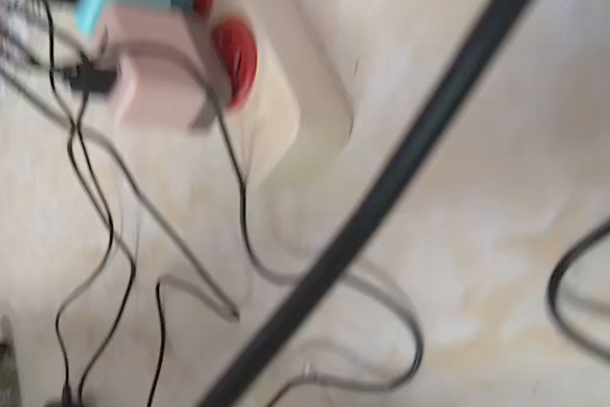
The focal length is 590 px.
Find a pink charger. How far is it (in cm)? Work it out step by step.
Location: (160, 86)
Opposite edges: (154, 126), (168, 9)
Span in the image = sqrt((168 - 154)^2 + (126 - 9)^2) = 118 px
Physical span: about 4.5 cm
Depth = focal length * physical span / span in the image = 590 * 4.5 / 118 = 22.5 cm
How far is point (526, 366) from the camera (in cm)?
18.7
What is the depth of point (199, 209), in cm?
32.4
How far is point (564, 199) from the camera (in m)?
0.17
